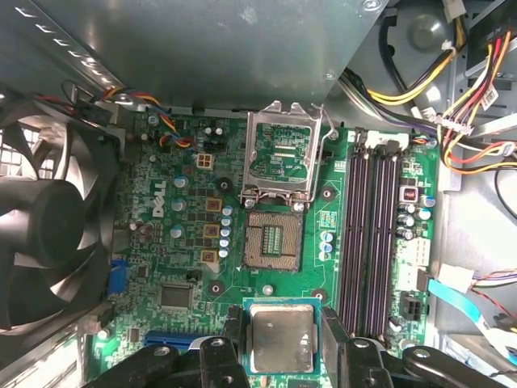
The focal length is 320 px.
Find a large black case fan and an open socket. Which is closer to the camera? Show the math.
Large black case fan: pixel (45, 234), depth ≈ 12.5 cm
Open socket: pixel (275, 240), depth ≈ 22.9 cm
Depths: 12.5 < 22.9
Closer to the camera: large black case fan
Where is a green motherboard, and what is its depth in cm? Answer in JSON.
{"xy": [187, 251], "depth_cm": 23.1}
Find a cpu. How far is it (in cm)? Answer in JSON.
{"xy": [280, 338], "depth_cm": 15.3}
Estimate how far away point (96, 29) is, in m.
0.138
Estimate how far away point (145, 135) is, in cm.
22.1
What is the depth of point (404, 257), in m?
0.232
